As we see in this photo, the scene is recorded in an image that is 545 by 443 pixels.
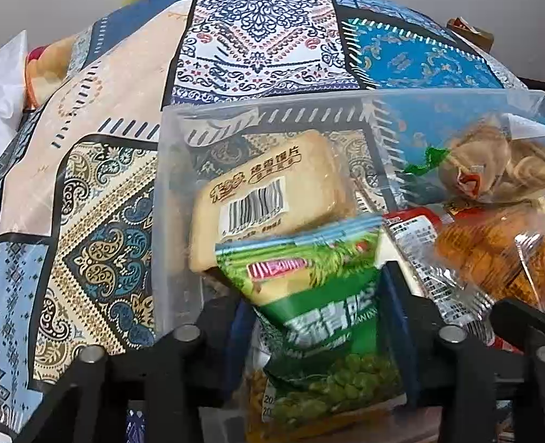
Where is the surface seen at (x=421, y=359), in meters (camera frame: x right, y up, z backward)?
(0.034, -0.034, -0.069)

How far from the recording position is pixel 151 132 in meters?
0.237

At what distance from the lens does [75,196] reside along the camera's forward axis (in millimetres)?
210

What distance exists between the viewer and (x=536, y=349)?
0.060 metres

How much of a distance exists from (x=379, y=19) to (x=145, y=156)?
30.5 centimetres

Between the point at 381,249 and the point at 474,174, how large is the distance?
84mm

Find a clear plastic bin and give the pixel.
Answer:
[174, 215]

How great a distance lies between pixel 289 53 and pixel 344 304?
0.860 ft

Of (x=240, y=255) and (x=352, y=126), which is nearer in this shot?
(x=240, y=255)

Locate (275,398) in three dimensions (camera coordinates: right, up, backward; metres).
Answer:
(-0.001, -0.060, -0.101)

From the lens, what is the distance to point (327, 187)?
124mm

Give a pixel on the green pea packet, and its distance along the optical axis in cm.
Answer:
(332, 323), 9.9 cm

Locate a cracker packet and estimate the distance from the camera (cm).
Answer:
(266,193), 13.9 cm

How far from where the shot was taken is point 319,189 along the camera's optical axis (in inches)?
4.93

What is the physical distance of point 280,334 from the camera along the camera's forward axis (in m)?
0.097

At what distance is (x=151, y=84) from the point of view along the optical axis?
249 mm

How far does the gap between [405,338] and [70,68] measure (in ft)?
1.835

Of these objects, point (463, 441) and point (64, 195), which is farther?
point (64, 195)

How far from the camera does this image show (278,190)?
13.5 centimetres

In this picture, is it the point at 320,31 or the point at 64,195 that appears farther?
the point at 320,31
